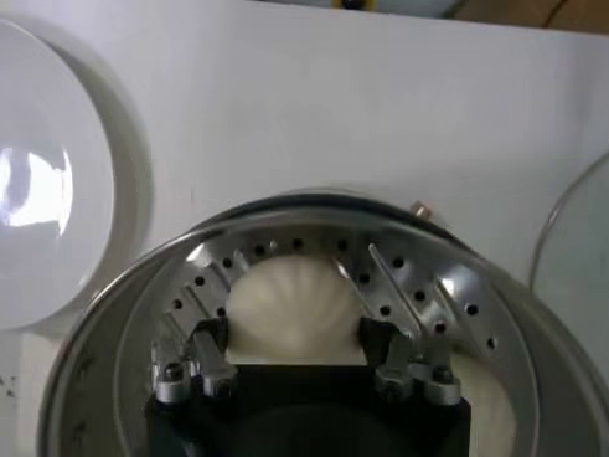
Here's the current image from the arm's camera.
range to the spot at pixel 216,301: 26.8 centimetres
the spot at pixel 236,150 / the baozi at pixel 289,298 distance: 21.8 centimetres
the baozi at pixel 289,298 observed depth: 21.6 centimetres
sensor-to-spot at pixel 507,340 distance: 25.8 centimetres
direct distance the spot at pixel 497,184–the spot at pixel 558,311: 13.7 centimetres
